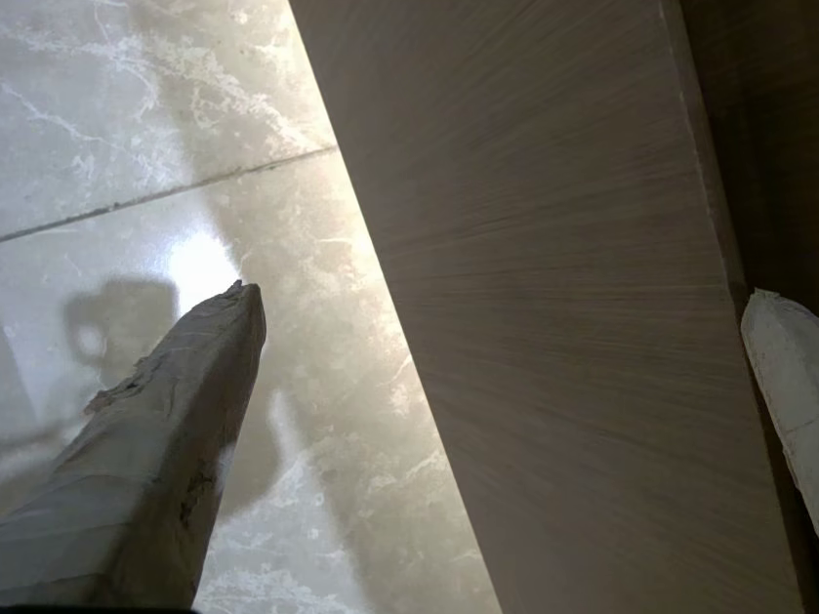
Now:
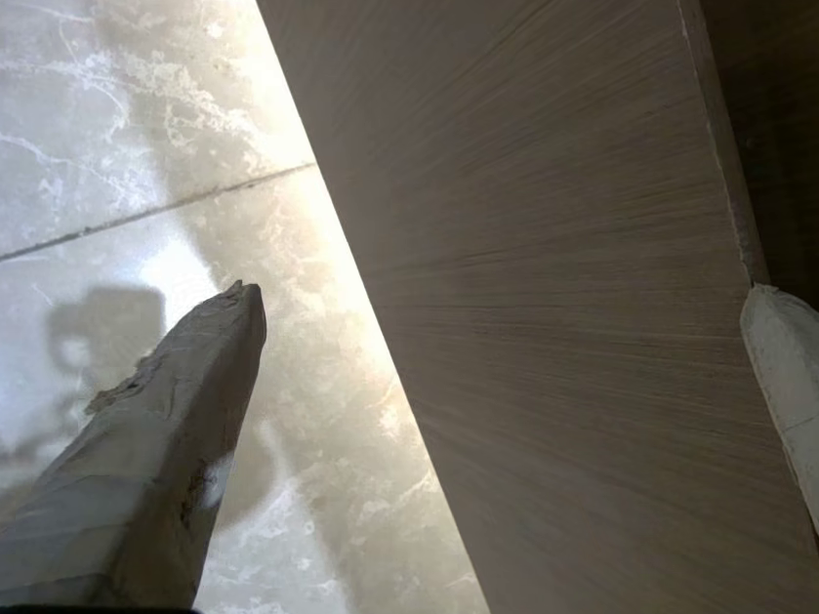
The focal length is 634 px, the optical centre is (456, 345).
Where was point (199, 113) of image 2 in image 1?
[225, 96]
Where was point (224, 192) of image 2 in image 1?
[246, 173]
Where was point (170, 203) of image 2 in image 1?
[195, 182]
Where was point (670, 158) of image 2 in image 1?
[646, 123]
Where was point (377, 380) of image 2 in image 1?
[388, 359]
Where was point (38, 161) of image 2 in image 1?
[72, 138]
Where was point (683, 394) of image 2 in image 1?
[658, 338]
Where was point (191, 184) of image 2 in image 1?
[216, 165]
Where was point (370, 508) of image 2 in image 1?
[378, 482]
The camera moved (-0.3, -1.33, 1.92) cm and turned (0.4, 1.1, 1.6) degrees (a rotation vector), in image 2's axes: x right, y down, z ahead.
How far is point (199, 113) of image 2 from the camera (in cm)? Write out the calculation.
Same point in image 1: (225, 96)
Lens distortion: small
With the camera's turn undone = (225, 96) rotated by (-0.4, -1.1, -1.6) degrees = (205, 106)
Shift in y = 106 − 113 = -7 px, too small to triangulate
Estimated depth ≈ 52.3 cm
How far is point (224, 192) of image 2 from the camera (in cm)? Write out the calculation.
Same point in image 1: (246, 173)
Lens distortion: small
With the camera's turn undone = (246, 173) rotated by (-0.4, -1.1, -1.6) degrees = (228, 183)
Shift in y = 183 − 192 = -9 px, too small to triangulate
Estimated depth ≈ 53.4 cm
